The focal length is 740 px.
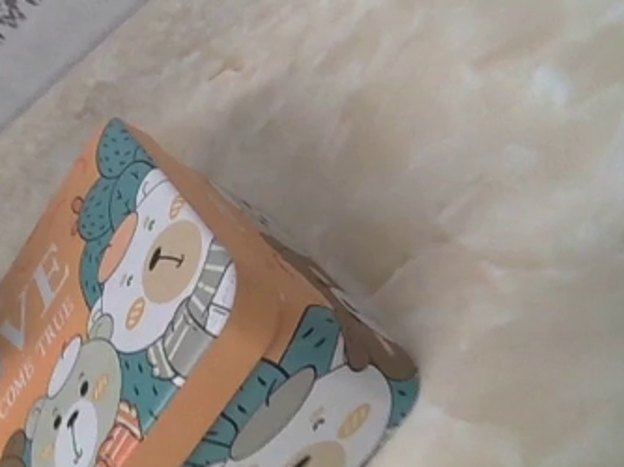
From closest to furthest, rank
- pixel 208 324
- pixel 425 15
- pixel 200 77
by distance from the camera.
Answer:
pixel 208 324
pixel 425 15
pixel 200 77

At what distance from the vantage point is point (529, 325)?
191 millimetres

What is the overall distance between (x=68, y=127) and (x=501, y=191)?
0.358 m

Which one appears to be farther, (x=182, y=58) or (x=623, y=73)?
(x=182, y=58)

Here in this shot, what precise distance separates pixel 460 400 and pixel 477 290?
0.031 m

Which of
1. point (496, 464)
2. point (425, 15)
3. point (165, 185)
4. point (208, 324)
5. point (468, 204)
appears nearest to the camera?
point (208, 324)

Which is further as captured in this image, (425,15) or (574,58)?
(425,15)

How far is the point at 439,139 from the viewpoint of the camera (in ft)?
0.796

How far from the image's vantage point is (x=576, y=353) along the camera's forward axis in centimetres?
17.9

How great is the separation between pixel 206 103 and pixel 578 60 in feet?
0.636

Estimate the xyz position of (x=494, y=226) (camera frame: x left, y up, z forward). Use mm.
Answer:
(-50, 1, 213)

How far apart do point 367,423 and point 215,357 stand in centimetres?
5.8

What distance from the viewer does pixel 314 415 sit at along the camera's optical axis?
185mm

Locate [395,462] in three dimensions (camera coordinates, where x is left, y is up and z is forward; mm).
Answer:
(-23, -63, 200)

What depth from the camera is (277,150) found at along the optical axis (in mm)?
304

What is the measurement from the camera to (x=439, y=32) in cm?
26.5

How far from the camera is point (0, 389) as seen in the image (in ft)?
0.740

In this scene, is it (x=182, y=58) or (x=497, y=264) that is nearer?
(x=497, y=264)

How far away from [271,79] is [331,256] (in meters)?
0.111

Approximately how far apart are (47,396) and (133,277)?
45 millimetres

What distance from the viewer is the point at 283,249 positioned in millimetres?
228

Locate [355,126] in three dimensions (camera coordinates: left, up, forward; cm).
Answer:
(-1.5, 3.9, 27.5)

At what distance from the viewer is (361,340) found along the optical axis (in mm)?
194
